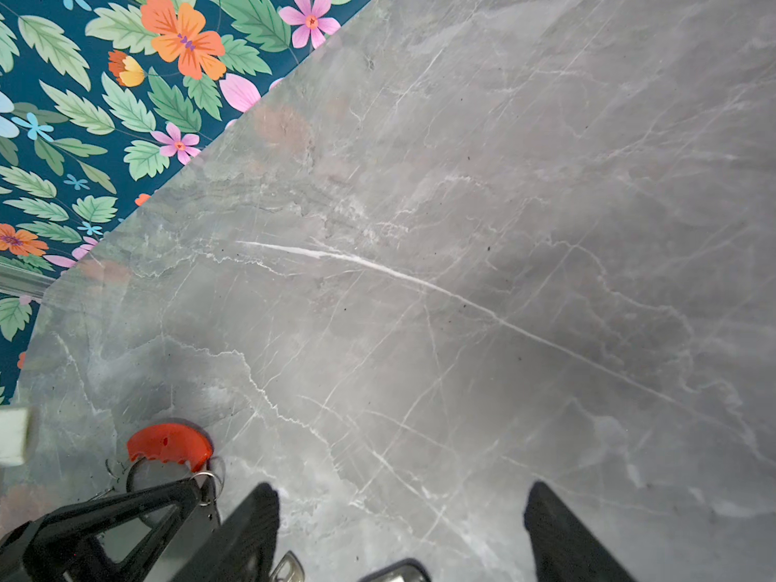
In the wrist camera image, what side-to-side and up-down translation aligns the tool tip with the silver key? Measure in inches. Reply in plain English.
Adjust 2.5 inches left and 5.4 inches down.

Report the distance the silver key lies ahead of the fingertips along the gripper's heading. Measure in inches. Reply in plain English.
About 1.9 inches.

